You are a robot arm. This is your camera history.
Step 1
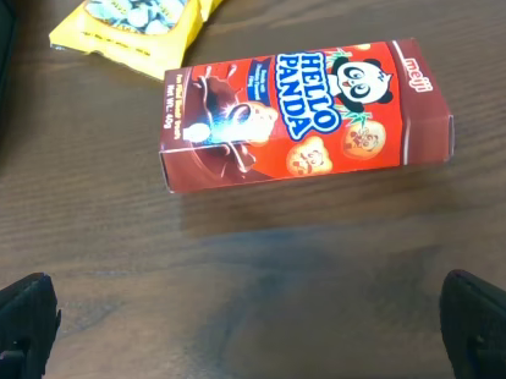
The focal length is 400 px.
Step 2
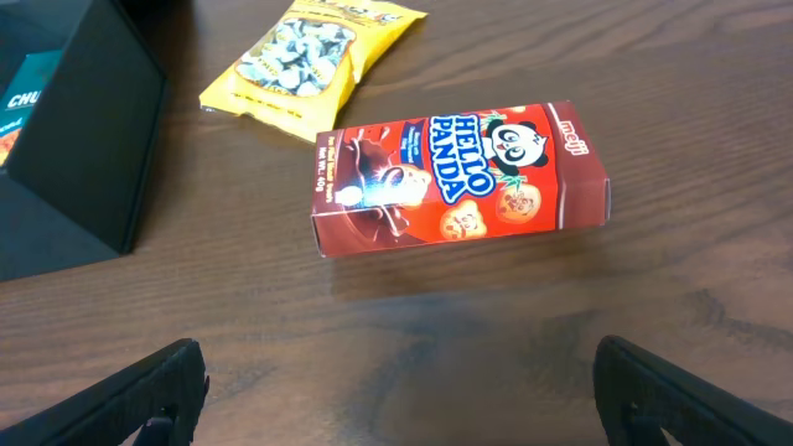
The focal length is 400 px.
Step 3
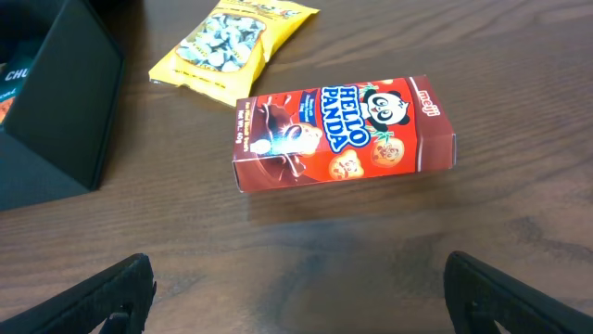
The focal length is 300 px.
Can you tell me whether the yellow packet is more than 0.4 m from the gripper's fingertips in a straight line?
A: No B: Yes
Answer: A
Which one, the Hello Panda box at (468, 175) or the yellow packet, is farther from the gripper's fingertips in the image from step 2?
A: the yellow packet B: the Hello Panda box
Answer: A
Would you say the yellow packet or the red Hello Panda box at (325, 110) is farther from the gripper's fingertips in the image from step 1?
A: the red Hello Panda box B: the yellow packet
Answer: B
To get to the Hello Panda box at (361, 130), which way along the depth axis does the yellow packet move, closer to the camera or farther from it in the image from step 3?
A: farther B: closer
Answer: B
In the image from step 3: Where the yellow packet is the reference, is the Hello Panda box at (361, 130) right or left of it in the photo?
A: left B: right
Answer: B
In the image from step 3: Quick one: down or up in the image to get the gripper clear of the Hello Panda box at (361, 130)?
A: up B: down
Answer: B
